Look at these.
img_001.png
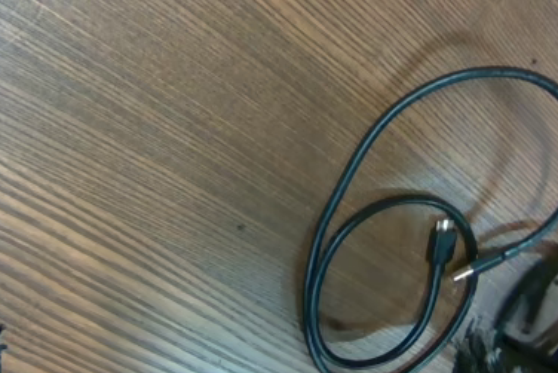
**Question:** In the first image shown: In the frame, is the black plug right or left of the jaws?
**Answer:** right

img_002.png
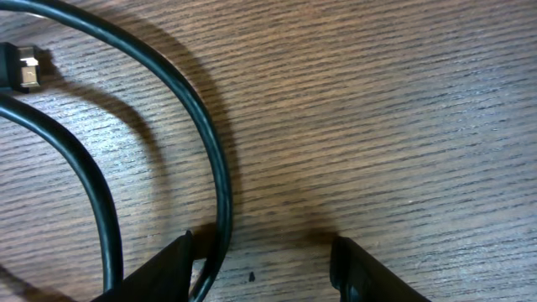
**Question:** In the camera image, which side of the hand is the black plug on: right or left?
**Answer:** left

